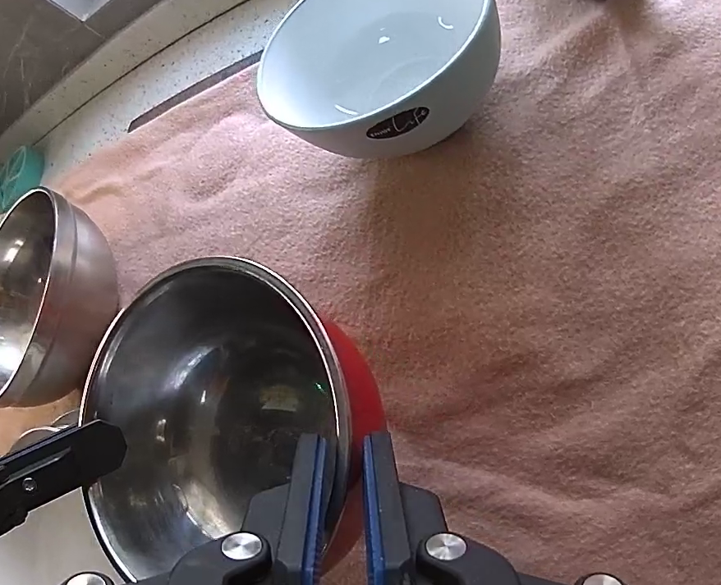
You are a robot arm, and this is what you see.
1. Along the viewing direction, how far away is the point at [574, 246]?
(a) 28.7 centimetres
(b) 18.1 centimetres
(b) 18.1 centimetres
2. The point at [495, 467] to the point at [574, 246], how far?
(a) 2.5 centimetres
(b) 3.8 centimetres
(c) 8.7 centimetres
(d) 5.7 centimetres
(c) 8.7 centimetres
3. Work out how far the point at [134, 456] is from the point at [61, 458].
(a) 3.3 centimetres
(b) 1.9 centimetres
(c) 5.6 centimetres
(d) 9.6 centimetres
(a) 3.3 centimetres
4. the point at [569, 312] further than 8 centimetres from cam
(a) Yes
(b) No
(a) Yes
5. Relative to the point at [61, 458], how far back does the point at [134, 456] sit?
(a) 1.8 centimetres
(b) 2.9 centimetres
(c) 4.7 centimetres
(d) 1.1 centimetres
(b) 2.9 centimetres
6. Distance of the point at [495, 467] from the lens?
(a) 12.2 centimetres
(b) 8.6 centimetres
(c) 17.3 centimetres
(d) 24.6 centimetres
(c) 17.3 centimetres
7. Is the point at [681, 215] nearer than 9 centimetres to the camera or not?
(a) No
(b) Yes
(a) No
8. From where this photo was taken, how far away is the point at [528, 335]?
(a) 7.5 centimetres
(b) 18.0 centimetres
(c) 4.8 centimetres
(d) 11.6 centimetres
(b) 18.0 centimetres
